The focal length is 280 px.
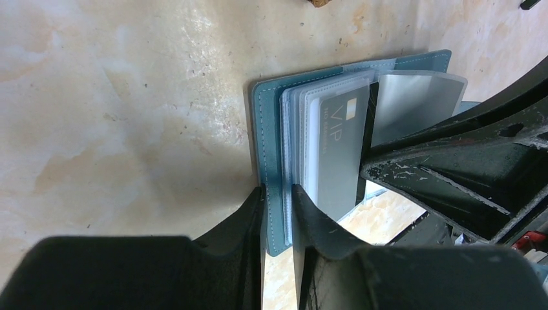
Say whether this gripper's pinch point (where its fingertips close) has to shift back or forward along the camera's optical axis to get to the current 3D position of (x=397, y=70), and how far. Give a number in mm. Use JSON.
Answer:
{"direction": "forward", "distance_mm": 30}

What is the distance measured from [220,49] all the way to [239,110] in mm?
28

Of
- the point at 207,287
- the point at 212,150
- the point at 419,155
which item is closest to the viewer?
the point at 207,287

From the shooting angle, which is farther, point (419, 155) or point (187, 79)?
point (419, 155)

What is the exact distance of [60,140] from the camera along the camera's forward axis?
0.093 m

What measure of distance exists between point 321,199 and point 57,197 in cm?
12.3

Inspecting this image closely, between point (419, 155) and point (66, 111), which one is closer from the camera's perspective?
point (66, 111)

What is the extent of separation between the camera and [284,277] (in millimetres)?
194

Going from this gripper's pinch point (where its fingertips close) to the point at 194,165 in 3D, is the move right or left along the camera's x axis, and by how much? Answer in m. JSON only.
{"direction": "left", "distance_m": 0.038}

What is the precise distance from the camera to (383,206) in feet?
0.804

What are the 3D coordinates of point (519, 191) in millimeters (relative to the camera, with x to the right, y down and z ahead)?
(121, 18, 139)

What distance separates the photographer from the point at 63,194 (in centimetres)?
9.9

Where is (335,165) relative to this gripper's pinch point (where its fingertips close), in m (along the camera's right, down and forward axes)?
(0.032, -0.013, 0.011)

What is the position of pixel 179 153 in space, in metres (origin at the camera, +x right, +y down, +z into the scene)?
(-0.042, -0.001, 0.119)

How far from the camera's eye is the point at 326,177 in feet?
0.522

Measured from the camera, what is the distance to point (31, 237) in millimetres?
97

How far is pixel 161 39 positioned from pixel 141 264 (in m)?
0.091

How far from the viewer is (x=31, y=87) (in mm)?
84

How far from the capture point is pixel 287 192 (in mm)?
154

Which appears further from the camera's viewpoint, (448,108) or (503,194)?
(448,108)

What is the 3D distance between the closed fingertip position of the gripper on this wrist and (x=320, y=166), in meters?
0.026

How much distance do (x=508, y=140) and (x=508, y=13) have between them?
22.0cm

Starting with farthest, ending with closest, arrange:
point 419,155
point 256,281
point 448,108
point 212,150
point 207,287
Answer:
point 448,108, point 419,155, point 212,150, point 256,281, point 207,287

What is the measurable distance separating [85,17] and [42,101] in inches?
1.17

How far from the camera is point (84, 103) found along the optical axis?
0.093 m

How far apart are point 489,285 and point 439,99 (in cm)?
17.6

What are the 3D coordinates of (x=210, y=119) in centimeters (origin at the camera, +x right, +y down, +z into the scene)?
(-3.0, -1.6, 12.2)
